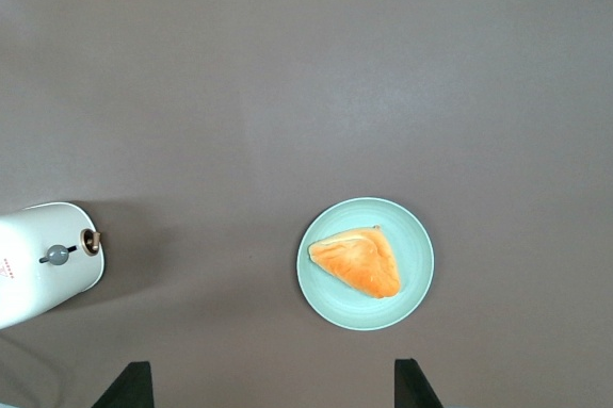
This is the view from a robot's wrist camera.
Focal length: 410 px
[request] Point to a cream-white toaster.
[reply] (21,268)
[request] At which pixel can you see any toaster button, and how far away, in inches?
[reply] (59,257), 18.5 inches
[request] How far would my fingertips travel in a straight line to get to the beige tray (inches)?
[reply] I don't see any beige tray in this image.
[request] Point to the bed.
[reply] I'd need a view that shows the bed, and this one doesn't.
